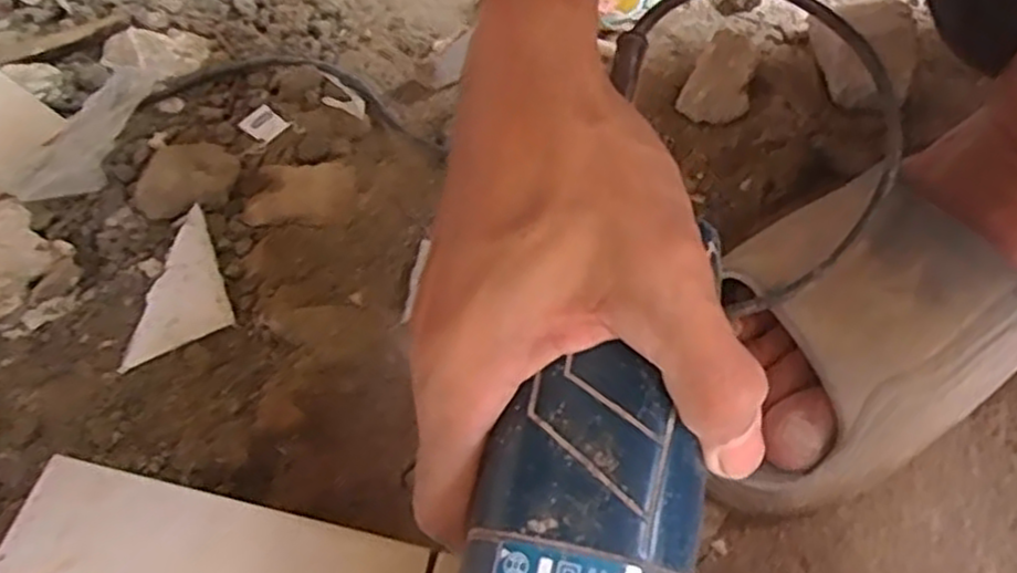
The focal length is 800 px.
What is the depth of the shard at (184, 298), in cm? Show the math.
Endpoints: (200, 206), (120, 372)
True size ≈ 9.9 cm
Apparent size = √((200 − 120)² + (372 − 206)²) = 184 px
Depth = focal length × true size / apparent size = 800 × 9.9 / 184 = 43.0 cm
